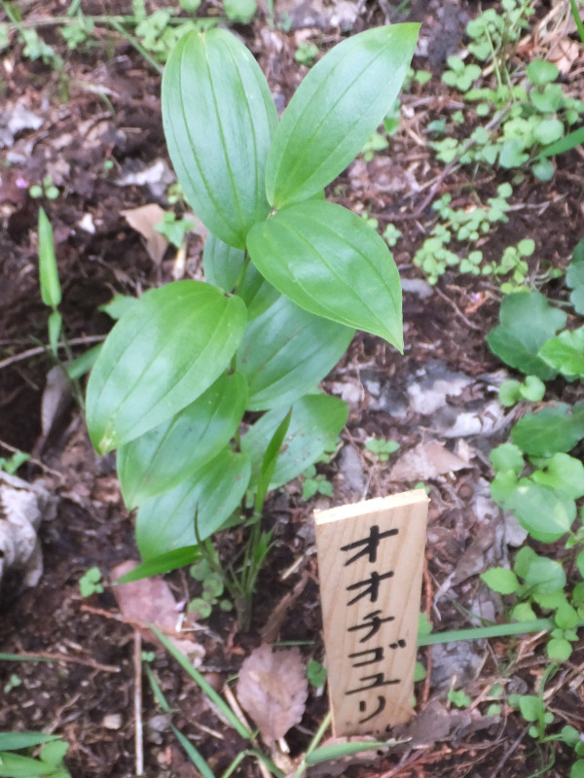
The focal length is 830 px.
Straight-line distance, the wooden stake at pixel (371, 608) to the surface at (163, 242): 33.1 cm.
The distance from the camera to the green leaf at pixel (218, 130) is 33.7 cm.
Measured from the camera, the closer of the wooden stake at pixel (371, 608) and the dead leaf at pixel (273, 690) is the wooden stake.
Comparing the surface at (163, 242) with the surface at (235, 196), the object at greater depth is the surface at (163, 242).
